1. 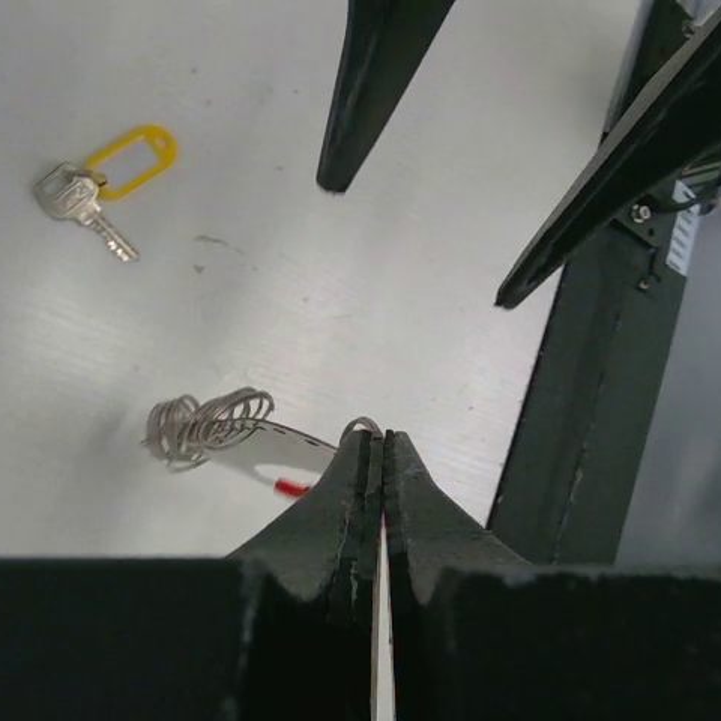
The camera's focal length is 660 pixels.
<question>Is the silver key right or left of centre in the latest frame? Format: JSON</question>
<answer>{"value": "left"}</answer>
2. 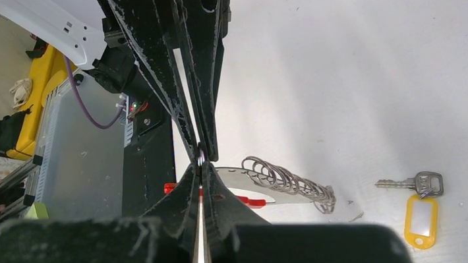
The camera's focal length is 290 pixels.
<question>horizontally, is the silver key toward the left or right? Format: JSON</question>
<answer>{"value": "right"}</answer>
